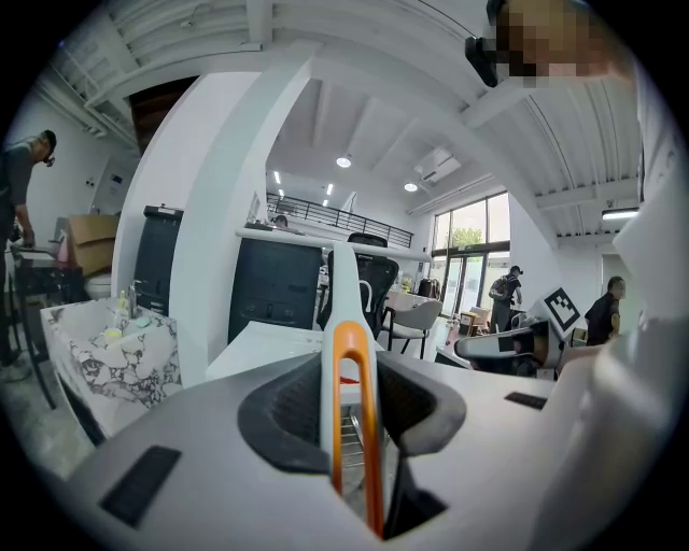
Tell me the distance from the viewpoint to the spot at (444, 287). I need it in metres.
Roughly 5.44 metres from the viewpoint.
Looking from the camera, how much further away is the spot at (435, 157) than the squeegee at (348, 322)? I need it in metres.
It's 4.05 metres farther away.
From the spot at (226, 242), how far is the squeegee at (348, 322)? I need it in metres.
Estimated: 0.76 metres.
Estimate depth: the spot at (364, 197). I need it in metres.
It's roughly 6.10 metres from the lens.
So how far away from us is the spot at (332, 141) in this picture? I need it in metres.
The depth is 4.90 metres.
